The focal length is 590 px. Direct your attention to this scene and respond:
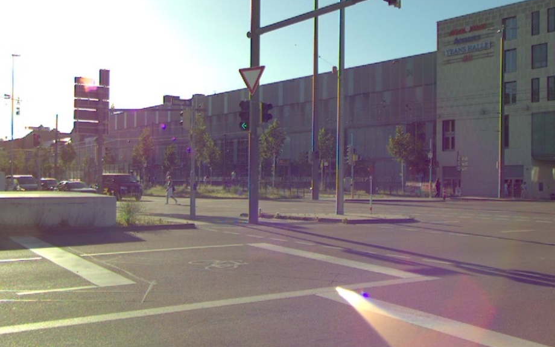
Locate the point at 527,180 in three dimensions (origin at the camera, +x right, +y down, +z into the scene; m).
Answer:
(26.96, 0.77, 68.04)

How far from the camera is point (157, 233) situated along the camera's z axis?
12150mm

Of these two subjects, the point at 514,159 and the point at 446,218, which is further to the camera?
the point at 514,159

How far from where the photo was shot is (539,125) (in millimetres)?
67109

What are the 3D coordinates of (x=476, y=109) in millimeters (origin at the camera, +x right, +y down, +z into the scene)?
(23025, -7239, 72403)

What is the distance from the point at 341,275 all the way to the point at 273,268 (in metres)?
0.99

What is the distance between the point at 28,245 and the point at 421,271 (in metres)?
6.46

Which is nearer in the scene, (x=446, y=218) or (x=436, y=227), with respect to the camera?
(x=436, y=227)

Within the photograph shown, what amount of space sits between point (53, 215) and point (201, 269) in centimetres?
588

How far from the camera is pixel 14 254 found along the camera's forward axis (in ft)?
29.5

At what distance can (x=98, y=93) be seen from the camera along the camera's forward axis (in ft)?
105

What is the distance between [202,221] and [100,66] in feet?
67.7

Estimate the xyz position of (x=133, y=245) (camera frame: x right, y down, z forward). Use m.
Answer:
(-2.58, 1.24, 10.38)

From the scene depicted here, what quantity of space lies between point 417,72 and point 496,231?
6609 cm

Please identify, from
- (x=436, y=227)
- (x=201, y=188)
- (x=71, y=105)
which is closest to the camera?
(x=436, y=227)

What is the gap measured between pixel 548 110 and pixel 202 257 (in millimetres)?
64955

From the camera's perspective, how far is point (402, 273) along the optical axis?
8718 mm

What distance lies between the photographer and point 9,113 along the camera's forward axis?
4119cm

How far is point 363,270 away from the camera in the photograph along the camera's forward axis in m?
8.80

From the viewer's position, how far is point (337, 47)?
20.3 meters

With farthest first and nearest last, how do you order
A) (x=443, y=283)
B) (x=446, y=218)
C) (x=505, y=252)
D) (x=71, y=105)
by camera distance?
(x=71, y=105)
(x=446, y=218)
(x=505, y=252)
(x=443, y=283)

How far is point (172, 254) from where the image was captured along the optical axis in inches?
376

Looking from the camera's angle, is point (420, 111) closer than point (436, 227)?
No
